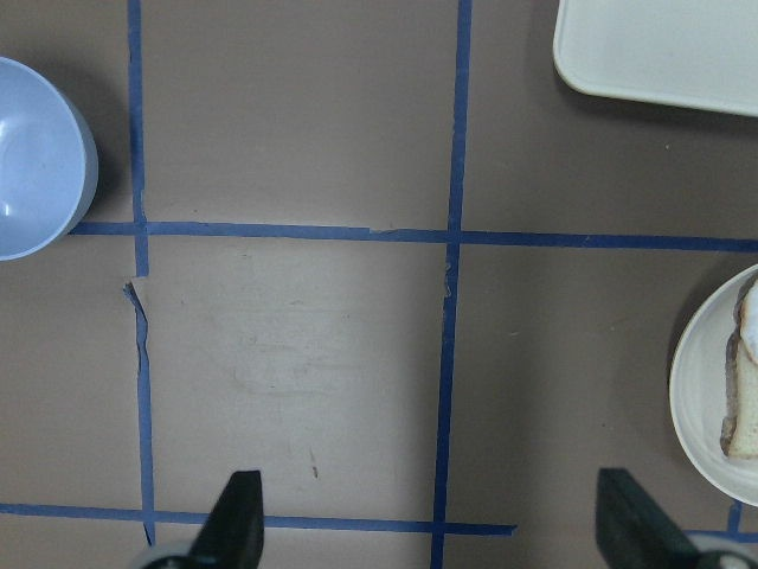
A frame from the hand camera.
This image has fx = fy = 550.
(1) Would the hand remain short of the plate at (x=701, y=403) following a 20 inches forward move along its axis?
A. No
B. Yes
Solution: A.
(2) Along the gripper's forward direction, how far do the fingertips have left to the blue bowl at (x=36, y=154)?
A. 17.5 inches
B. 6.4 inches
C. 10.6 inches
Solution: C.
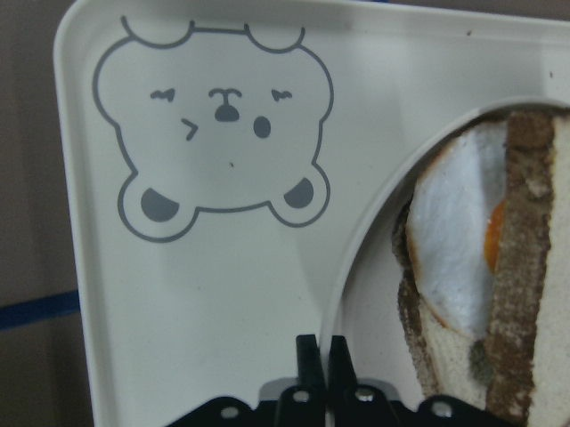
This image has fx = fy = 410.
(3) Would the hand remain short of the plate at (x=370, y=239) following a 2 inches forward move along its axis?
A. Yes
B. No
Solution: B.
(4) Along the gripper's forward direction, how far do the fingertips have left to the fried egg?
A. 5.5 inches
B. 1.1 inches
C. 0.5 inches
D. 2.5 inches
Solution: C.
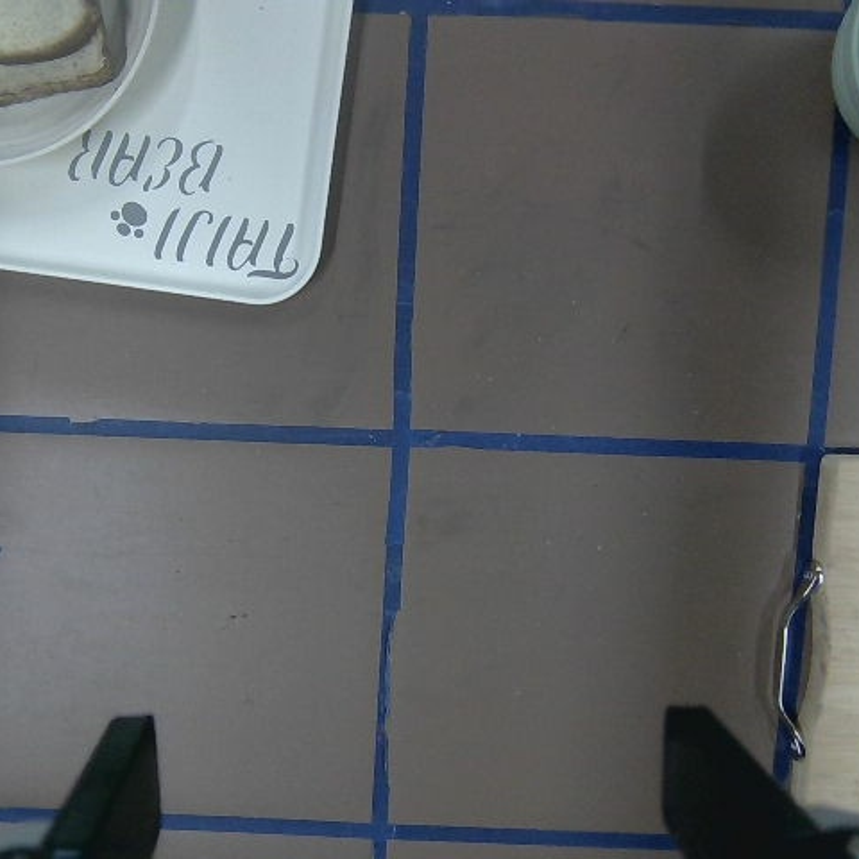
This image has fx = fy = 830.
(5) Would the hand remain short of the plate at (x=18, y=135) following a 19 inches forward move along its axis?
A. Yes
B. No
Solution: B.
